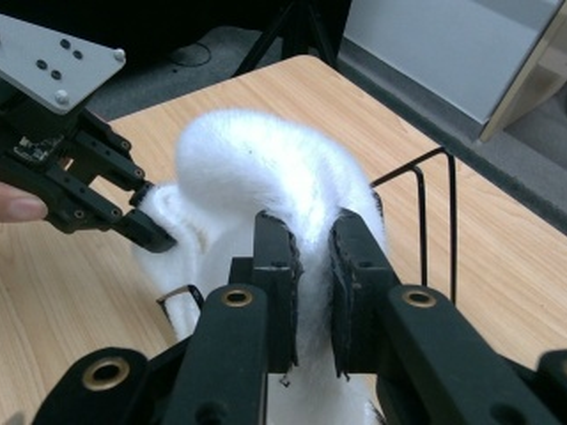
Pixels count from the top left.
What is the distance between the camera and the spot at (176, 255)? 27.0 cm
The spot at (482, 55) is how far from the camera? 127.4 cm
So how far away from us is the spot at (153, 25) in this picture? 140.1 cm
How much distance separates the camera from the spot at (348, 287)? 7.9 cm
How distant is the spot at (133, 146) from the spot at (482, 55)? 125.2 cm
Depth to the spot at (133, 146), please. 44.3 cm
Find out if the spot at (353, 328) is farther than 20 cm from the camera Nope
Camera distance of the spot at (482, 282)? 36.8 cm
